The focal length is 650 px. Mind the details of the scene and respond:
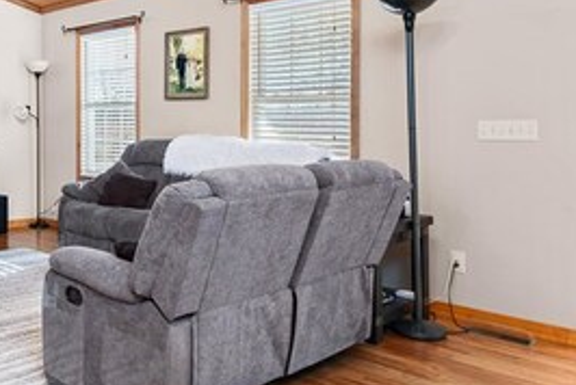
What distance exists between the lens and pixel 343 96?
4948 mm

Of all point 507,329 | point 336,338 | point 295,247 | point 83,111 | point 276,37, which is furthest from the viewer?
point 83,111

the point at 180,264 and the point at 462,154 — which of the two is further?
the point at 462,154

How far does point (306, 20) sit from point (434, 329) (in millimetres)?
2350

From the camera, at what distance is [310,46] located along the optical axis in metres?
5.05

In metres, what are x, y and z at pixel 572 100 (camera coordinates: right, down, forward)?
(1.52, -0.55, 4.07)

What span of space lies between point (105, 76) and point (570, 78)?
433cm

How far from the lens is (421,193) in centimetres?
462

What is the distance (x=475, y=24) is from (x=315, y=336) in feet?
7.27

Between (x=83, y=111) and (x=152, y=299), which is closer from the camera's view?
(x=152, y=299)

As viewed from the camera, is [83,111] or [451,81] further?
[83,111]

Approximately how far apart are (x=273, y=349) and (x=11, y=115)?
5198mm

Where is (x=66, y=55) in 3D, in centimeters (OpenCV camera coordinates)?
(-249, -154, 688)

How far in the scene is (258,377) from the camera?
299cm

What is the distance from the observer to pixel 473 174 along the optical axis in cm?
442

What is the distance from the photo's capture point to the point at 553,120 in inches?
163

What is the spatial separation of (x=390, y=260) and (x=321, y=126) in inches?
43.2

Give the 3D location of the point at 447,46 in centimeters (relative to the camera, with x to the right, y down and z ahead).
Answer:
(97, -95, 441)

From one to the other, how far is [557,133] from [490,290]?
1.03 m

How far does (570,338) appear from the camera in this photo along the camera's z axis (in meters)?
4.23

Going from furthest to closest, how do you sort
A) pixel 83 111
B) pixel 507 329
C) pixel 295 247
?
1. pixel 83 111
2. pixel 507 329
3. pixel 295 247

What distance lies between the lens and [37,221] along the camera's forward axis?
7.18 meters

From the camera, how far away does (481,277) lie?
447cm
